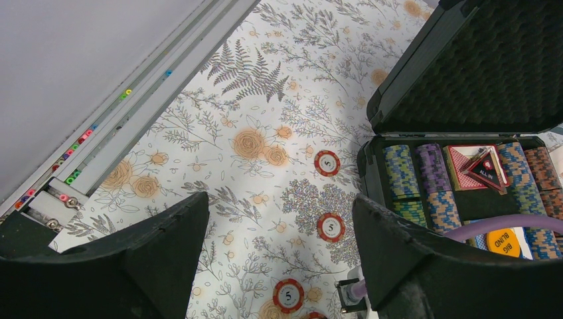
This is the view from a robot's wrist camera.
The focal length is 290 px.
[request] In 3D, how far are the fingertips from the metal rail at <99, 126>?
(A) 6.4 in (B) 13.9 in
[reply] (B)
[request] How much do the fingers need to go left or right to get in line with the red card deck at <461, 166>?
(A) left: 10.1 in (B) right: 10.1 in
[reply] (B)
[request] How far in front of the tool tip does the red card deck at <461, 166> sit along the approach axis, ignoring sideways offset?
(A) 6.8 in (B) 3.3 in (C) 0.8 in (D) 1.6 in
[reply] (A)
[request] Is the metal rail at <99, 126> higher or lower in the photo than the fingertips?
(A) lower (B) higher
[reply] (B)
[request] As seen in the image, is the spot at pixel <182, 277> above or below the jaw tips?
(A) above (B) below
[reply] (B)
